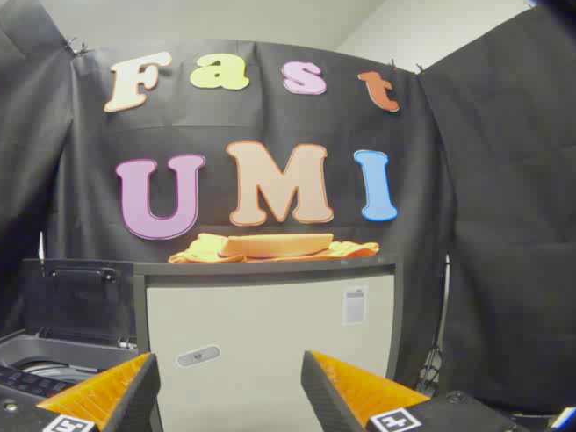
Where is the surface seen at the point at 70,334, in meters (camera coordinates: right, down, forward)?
(-0.490, 0.309, 0.467)

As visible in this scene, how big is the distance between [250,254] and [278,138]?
0.651 m

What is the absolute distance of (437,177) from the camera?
104.9cm

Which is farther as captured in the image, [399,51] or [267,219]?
[399,51]

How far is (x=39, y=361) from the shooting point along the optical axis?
0.404m

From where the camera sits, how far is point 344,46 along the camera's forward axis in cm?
188.1

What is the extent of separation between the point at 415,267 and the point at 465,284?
0.275 m

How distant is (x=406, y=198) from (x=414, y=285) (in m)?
0.361

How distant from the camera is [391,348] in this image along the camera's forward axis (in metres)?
0.386

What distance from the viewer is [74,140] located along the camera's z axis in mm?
773

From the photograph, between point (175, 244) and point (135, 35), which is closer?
point (175, 244)

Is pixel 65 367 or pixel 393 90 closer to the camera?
pixel 65 367

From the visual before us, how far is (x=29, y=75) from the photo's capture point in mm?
536

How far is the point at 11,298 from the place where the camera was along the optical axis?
489mm

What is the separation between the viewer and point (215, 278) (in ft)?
1.078

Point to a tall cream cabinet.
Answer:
(272, 351)

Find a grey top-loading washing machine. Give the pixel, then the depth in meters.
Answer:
[35,369], 0.375 meters

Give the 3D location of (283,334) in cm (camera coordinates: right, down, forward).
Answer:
(-0.1, 17.3, 33.9)

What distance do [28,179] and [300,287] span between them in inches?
31.83
